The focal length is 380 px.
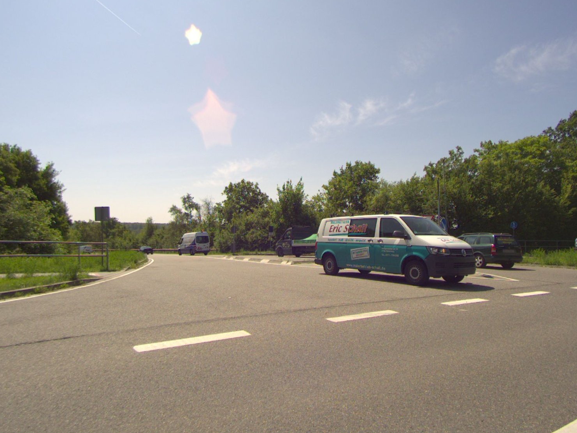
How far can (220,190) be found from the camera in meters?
55.8

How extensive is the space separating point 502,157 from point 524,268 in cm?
2500

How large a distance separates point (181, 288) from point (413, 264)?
6062 millimetres

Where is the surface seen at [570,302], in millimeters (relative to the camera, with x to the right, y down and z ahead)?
(5642, 1672, 8037)

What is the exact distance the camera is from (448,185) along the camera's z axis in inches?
1398

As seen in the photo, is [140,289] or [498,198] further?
[498,198]

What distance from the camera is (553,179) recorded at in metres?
42.4

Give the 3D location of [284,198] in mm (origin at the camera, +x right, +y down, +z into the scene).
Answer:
(-416, -1828, 40822)

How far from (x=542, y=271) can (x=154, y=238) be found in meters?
73.0

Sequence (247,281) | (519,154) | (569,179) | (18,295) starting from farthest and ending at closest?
(519,154), (569,179), (247,281), (18,295)

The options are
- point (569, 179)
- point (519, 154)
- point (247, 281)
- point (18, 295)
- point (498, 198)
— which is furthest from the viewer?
point (519, 154)

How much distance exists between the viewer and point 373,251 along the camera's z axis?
11506mm

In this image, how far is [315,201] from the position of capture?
4193 centimetres

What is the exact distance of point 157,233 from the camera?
78.0 m

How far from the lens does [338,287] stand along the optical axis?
30.5ft

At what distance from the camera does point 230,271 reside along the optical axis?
42.3 ft

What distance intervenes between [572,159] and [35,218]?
48.8 metres

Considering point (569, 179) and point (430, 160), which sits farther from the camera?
point (430, 160)

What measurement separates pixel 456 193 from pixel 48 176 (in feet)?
134

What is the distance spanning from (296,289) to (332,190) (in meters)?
34.9

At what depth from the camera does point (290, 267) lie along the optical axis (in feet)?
49.3

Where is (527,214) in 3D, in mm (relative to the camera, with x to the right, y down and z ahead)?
(21516, -108, 36069)

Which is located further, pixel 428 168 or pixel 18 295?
pixel 428 168
